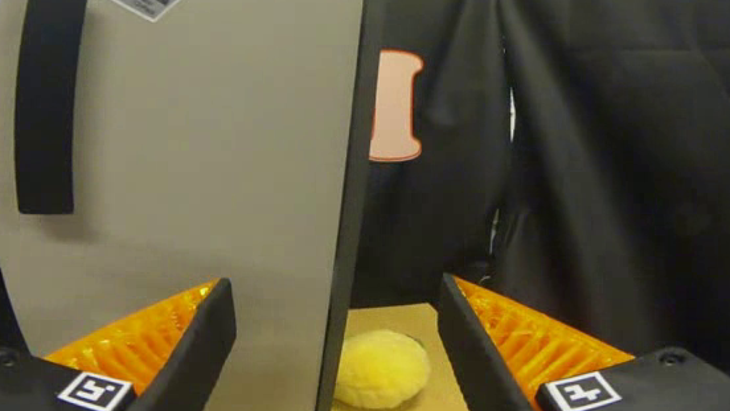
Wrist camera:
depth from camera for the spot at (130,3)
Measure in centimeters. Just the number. 18.0
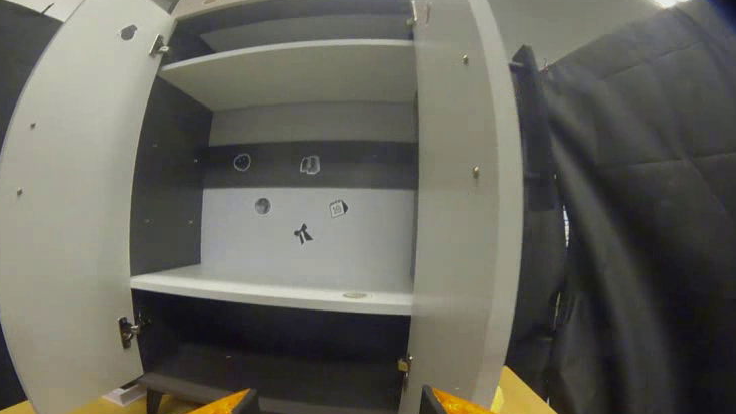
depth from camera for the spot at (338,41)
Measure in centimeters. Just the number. 48.2
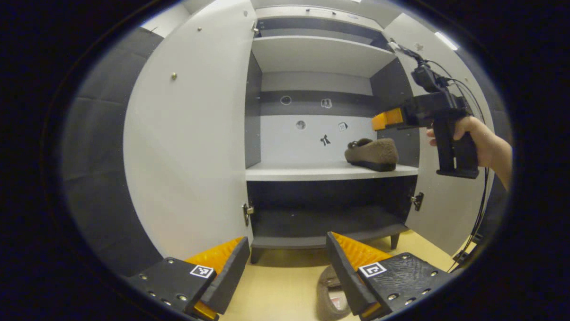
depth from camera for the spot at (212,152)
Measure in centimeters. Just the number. 23.1
